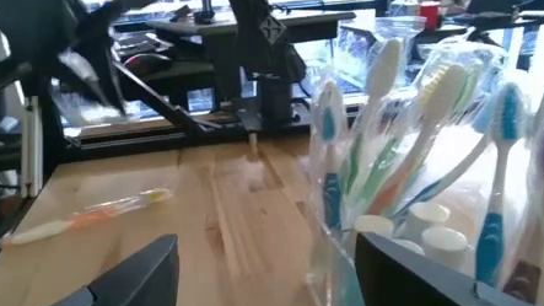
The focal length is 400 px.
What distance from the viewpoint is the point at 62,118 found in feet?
1.872

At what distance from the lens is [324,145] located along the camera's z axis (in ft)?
0.721

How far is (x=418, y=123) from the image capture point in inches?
8.92

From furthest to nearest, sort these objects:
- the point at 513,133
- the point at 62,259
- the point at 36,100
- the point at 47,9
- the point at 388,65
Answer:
the point at 36,100, the point at 62,259, the point at 47,9, the point at 388,65, the point at 513,133

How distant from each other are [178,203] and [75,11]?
0.224m

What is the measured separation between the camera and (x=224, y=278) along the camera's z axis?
327 mm

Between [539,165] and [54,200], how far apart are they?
0.491 metres

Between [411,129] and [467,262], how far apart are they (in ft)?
0.248

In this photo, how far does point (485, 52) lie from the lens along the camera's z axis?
20.4 cm

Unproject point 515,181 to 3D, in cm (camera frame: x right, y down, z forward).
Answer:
(11.0, 1.3, 19.1)

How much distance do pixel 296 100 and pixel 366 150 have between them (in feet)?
1.478

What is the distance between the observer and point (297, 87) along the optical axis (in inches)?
26.14

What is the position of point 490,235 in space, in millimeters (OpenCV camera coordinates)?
(101, 38, 191)

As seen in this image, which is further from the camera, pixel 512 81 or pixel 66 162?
pixel 66 162

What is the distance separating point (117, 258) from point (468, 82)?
31.2cm

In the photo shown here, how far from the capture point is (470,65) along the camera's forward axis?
0.207 m

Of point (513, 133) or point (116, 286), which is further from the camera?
point (513, 133)

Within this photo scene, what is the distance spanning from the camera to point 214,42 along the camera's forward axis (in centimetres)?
91.1

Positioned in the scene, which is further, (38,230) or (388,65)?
(38,230)

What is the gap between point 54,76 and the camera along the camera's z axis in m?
0.342

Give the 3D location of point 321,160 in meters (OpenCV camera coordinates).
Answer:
(0.027, 0.004, 0.228)

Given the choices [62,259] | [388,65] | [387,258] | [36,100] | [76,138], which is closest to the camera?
[387,258]

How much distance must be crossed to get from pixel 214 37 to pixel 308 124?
392 mm
